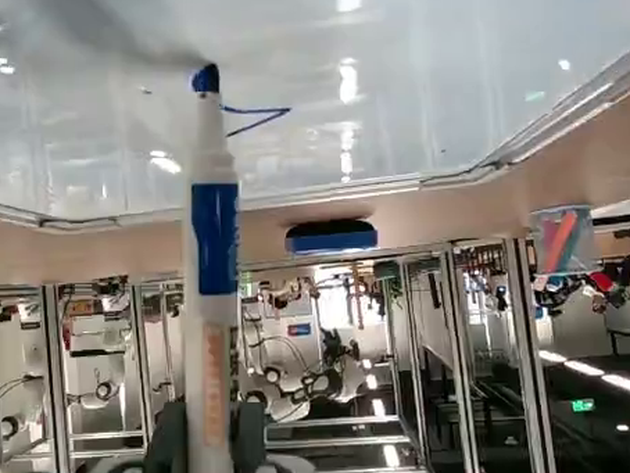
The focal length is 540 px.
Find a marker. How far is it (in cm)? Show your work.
Pixel: (211, 204)
Opposite edges: (184, 319), (237, 319)
Size in pixels = 237 - 184 = 53 px
Real size ~ 1.3 cm
Distance = focal length * real size / size in pixels = 540 * 1.3 / 53 = 13.2 cm
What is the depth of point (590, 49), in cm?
15.9
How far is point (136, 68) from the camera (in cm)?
14.2
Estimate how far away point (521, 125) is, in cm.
23.8
